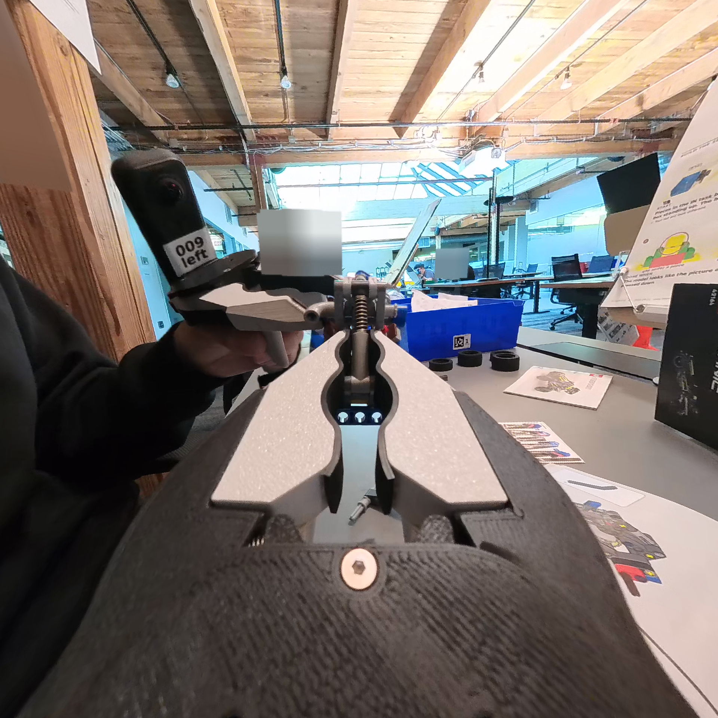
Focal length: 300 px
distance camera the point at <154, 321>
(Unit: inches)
178.4 inches.
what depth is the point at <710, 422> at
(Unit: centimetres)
Approximately 25.8 centimetres.
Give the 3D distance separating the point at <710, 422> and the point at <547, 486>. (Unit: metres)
Approximately 0.323 metres.
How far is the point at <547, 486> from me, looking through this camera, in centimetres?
That's 6.7 centimetres.
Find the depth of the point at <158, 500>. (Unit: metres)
It's roughly 0.063 metres from the lens.
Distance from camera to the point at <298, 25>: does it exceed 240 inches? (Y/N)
N
